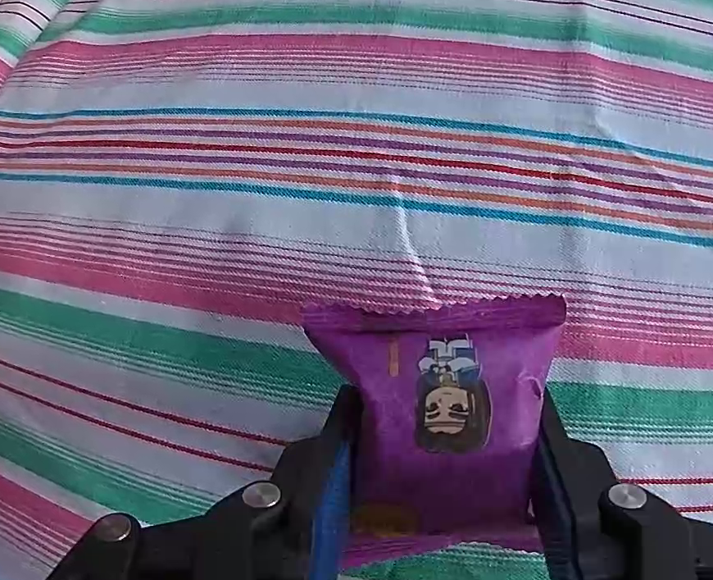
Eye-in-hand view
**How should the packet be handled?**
Hold it gently by its sides so it doesn't get crushed or torn.

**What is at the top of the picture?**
It's a white cloth with colourful stripes.

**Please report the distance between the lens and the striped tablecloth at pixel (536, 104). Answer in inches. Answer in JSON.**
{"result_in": 5.9}

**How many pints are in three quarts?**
There are six pints in three quarts.

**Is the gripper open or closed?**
It's partly closed, with its fingers on either side of a purple packet.

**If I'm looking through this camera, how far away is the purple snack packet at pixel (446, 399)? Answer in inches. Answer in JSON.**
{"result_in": 3.9}

